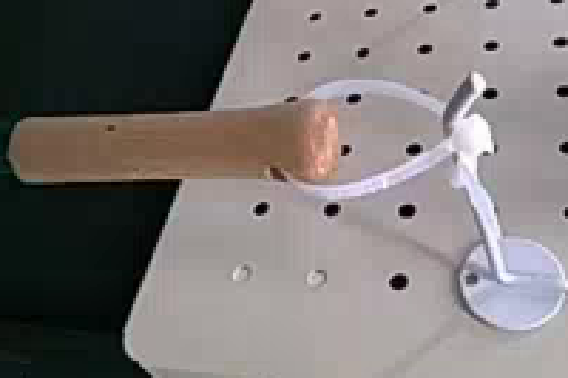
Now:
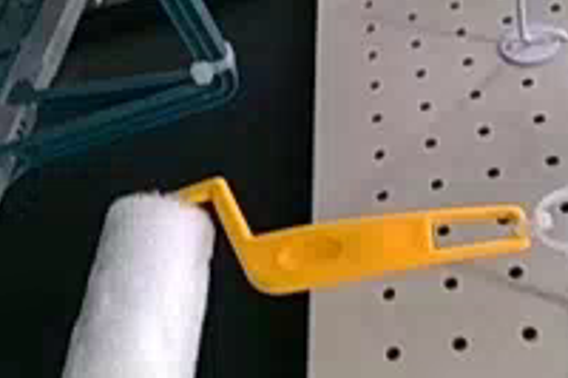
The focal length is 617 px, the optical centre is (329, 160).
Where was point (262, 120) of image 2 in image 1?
out of view
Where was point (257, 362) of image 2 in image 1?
[220, 5]
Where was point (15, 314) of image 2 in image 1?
out of view
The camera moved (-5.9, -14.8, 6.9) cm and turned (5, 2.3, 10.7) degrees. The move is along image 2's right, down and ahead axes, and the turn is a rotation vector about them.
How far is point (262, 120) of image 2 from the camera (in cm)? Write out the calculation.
In image 1: out of view, so can't triangulate
Depth by eye ≈ 42.5 cm
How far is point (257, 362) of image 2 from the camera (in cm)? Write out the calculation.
In image 1: (220, 5)
Lens distortion: small
Corrected for the turn = (220, 5) rotated by (-5, -2.3, -10.7) degrees = (175, 85)
Shift in y = 85 − 362 = -277 px
Pixels from centre = 85 − 160 = -75 px
Depth = (focal length × move down − pixels from centre × move ahead) / shift = (617 × (-14.8) − (-75) × 6.9) / (-277) = (-9131.6 − (-517.5)) / (-277) = -8614.1 / (-277) = 31.1 cm
